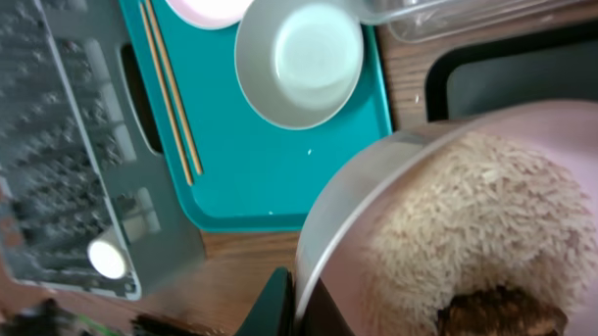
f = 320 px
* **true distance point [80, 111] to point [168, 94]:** 3.9 inches
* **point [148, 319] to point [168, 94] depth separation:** 7.2 inches
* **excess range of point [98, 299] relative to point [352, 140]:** 15.3 inches
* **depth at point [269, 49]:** 12.4 inches
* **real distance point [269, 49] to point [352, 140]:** 4.8 inches
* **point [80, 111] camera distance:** 13.9 inches
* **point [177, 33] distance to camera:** 14.9 inches
